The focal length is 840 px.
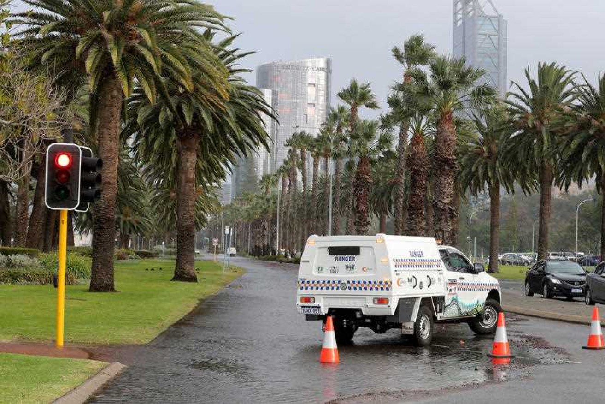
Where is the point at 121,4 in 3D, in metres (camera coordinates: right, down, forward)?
(-5.62, -6.13, 25.94)

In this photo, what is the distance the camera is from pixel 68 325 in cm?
1722

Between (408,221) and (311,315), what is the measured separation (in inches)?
1274

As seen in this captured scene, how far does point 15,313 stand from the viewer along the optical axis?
19.0 metres

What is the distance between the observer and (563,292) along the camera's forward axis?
32.3 m

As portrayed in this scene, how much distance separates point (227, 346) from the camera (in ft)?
52.1

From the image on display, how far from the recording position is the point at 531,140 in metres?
51.6

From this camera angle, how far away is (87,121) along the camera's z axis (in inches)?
1715

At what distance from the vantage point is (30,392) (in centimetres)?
952

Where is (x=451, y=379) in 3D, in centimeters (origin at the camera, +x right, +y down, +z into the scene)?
(214, 255, 1199)

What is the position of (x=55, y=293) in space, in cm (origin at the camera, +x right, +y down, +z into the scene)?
(-743, 275, 2514)

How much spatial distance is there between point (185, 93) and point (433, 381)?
24.6 meters

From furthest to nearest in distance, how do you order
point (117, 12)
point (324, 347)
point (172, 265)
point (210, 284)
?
point (172, 265) → point (210, 284) → point (117, 12) → point (324, 347)

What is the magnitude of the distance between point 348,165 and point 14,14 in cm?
4829

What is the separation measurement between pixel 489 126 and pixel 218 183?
22928mm

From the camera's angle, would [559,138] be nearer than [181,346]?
No

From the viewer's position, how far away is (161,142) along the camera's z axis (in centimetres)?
3744

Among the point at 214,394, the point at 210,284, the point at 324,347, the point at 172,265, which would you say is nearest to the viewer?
the point at 214,394

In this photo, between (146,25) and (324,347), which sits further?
(146,25)

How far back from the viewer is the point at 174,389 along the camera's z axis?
10836 mm

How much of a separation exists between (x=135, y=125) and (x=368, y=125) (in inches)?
1261

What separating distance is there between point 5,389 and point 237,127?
2658 cm
